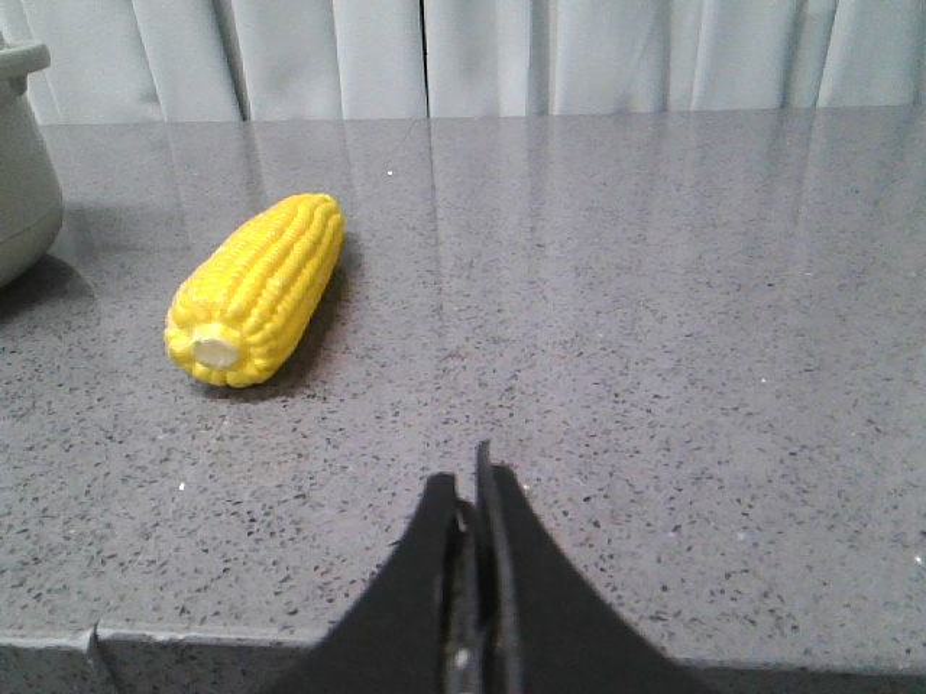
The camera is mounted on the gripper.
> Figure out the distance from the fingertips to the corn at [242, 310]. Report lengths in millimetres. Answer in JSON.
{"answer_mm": 181}
